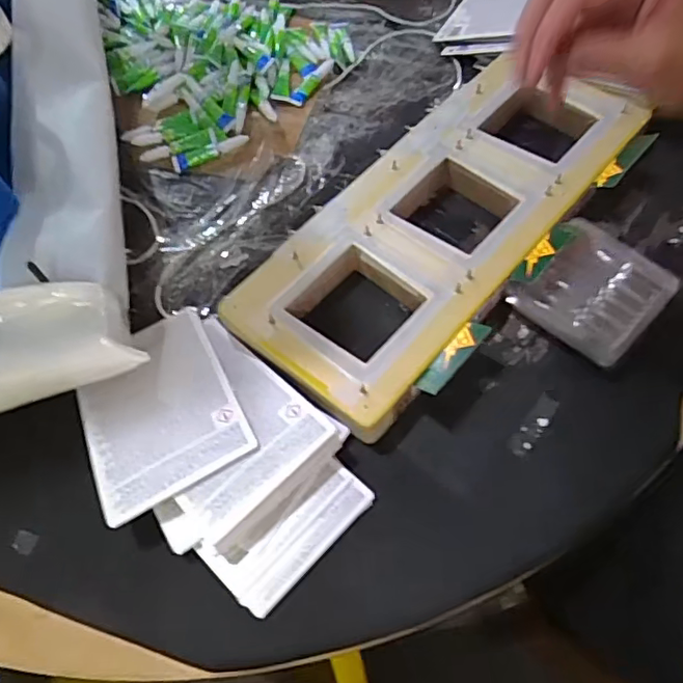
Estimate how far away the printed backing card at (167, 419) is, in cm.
47.1
